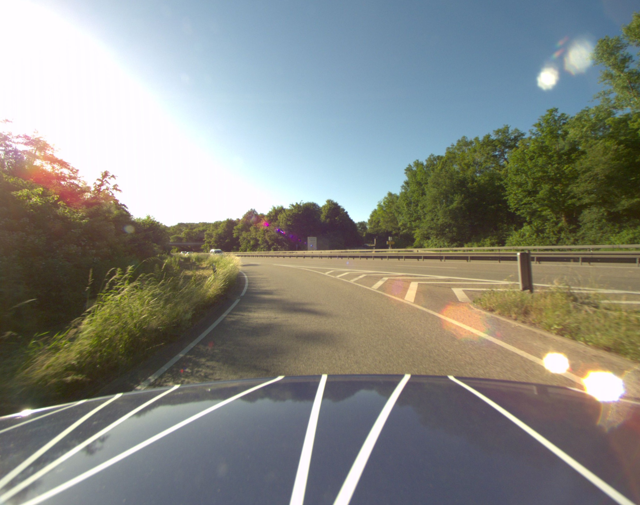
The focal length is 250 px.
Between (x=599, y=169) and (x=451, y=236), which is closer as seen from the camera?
(x=599, y=169)

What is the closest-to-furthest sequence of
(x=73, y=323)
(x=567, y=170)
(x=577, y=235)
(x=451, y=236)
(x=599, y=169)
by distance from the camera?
1. (x=73, y=323)
2. (x=599, y=169)
3. (x=577, y=235)
4. (x=567, y=170)
5. (x=451, y=236)

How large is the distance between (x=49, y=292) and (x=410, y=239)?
211ft

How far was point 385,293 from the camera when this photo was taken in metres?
8.13

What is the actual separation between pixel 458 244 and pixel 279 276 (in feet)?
121

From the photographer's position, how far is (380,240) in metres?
79.0

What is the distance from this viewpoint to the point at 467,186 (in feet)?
167

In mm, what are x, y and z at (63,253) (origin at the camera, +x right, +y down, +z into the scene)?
(-7606, 36, 7462)

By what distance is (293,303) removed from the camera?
7.66 meters

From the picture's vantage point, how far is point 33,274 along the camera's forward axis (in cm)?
615

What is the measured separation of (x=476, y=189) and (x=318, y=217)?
38.3m

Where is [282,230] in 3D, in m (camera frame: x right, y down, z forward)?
(-10.12, -6.02, 67.19)

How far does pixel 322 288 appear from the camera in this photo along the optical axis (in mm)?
9910

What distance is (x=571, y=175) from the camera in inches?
1144

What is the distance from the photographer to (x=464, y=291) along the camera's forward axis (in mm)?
7933

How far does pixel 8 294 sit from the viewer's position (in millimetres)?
5258

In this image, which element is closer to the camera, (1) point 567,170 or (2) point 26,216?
(2) point 26,216

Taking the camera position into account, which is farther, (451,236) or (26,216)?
(451,236)

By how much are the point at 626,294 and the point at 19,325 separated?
1460cm

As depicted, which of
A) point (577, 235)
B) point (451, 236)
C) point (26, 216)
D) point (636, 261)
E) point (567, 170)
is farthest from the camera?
point (451, 236)

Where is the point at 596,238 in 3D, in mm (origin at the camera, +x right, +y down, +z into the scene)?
(29448, -1519, 25395)

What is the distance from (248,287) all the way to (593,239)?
1397 inches

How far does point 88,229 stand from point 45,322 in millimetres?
4174
